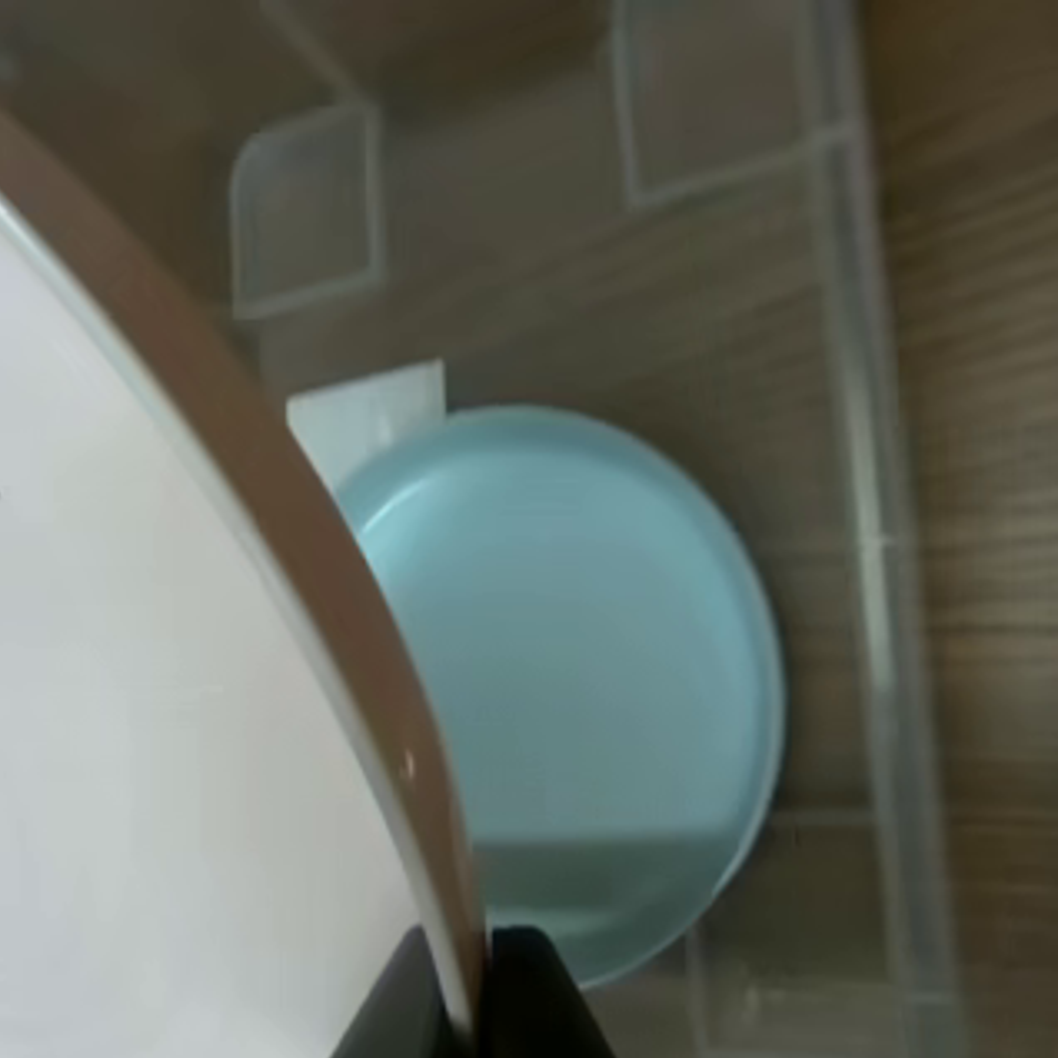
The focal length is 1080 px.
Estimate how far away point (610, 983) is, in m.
0.355
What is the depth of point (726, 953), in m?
0.337
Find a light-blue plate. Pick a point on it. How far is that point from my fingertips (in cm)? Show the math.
Where the fingertips would meet: at (460, 991), depth ~ 9.5 cm
Light-blue plate: at (580, 680), depth ~ 34.7 cm
Ahead = object depth - fingertip depth = 34.7 - 9.5 = 25.2 cm
Right of the fingertips ~ 3.8 cm
Down from the fingertips ~ -0.7 cm
Total distance = sqrt(ahead**2 + right**2 + down**2) = sqrt(25.2**2 + 3.8**2 + (-0.7)**2) = 25.5 cm
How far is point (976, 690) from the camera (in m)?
0.309
